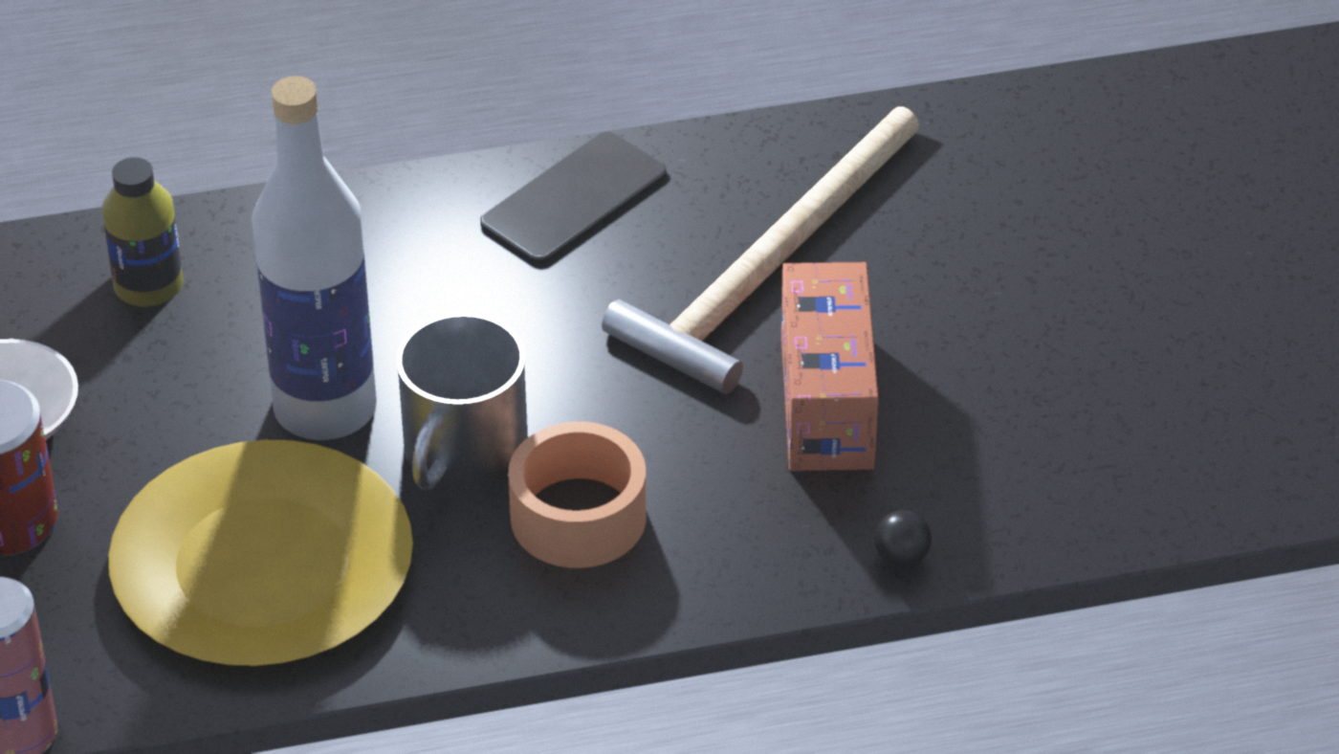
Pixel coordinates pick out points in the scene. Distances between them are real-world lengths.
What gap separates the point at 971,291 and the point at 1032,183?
0.133 metres

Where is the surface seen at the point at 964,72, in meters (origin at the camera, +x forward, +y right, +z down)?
(4.208, 0.342, -0.353)

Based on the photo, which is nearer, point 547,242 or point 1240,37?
point 547,242

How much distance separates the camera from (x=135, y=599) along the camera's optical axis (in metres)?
2.509

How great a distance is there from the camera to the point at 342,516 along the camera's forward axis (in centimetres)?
257.4

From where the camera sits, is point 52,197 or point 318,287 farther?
point 52,197

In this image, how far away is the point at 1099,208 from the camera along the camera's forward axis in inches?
110.57

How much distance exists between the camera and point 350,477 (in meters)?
2.591

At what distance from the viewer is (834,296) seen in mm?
2633

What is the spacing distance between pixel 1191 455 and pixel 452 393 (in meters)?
0.538

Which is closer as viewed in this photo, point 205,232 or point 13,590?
point 13,590

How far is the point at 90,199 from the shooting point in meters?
4.059

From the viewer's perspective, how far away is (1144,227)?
279.3 cm

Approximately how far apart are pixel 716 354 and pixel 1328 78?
23.59 inches

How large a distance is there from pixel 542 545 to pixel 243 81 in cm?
176.7

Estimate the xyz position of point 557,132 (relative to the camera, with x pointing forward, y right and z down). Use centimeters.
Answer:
(413.6, -12.8, -27.8)

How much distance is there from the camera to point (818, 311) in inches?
103.22
